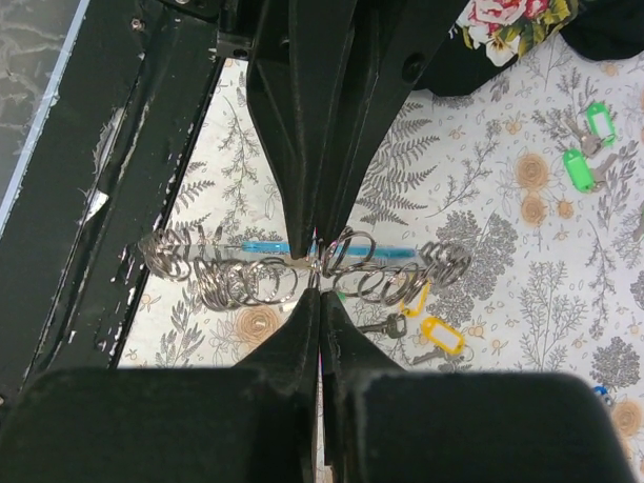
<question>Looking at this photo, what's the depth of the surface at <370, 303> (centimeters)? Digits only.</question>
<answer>39.3</answer>
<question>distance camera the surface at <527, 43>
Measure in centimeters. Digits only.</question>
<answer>40.8</answer>
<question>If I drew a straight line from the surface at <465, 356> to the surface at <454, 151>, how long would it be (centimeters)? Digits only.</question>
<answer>21.1</answer>
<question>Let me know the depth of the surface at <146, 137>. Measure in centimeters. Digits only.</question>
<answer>37.9</answer>
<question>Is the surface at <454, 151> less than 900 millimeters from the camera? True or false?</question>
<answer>True.</answer>
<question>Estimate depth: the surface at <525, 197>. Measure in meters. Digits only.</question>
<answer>0.436</answer>
